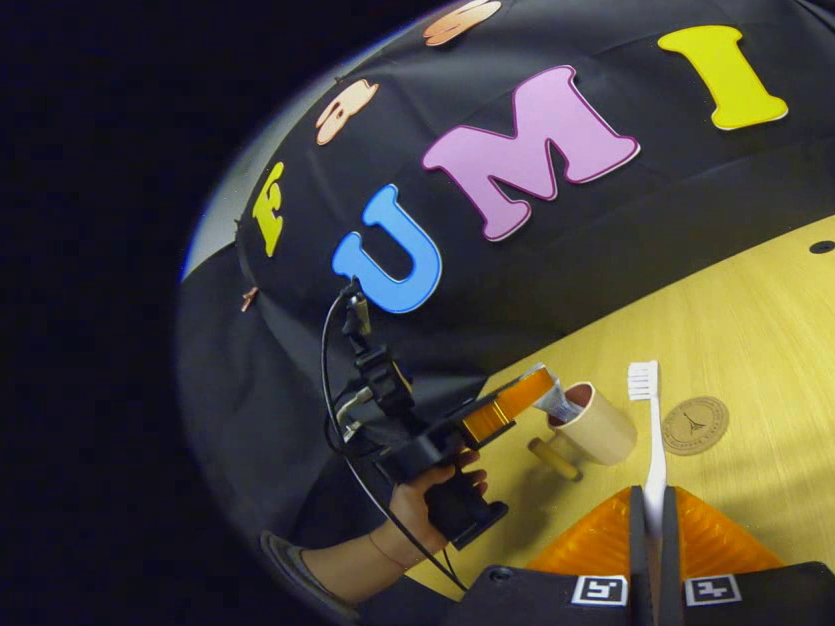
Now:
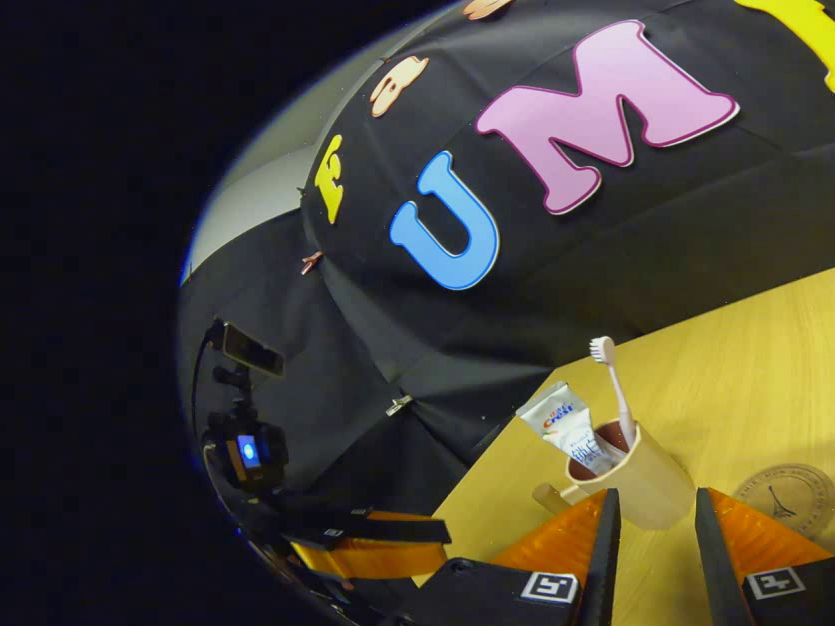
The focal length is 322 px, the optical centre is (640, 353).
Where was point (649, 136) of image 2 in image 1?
[570, 174]
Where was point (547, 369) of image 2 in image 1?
[482, 378]
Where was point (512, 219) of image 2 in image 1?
[454, 246]
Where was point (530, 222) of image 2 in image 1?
[470, 248]
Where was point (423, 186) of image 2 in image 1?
[368, 217]
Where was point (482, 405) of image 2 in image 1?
[427, 420]
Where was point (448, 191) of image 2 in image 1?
[393, 222]
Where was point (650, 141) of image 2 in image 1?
[570, 178]
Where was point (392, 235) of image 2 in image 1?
[334, 265]
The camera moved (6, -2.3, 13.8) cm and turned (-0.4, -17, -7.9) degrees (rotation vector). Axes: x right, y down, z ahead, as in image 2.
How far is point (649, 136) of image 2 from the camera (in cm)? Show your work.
Match in image 1: (570, 174)
Lens distortion: too large to triangulate
Depth ~ 37.9 cm
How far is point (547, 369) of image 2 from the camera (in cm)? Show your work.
Match in image 1: (482, 378)
Lens distortion: too large to triangulate
Depth ~ 83.6 cm
